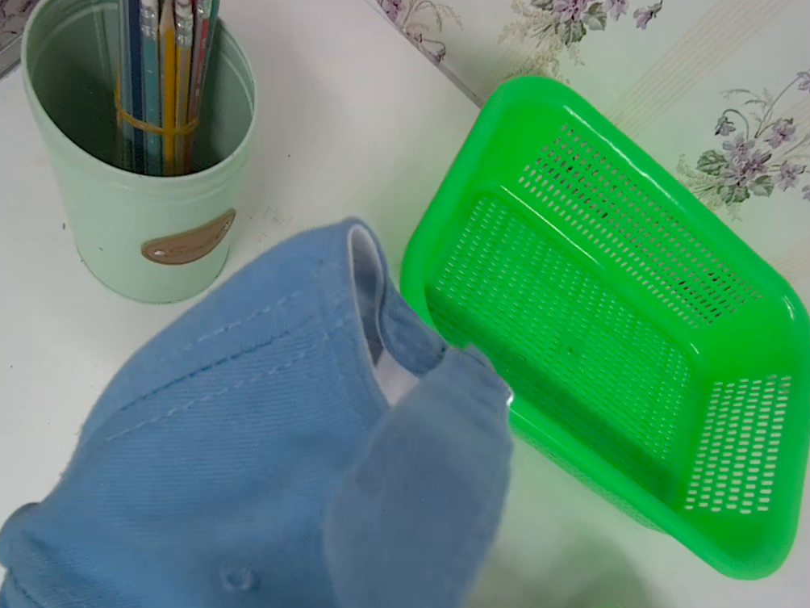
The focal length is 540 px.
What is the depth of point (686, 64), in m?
0.459
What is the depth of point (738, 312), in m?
0.523
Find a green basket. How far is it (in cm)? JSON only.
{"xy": [649, 341], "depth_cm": 54.7}
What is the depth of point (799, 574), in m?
0.560
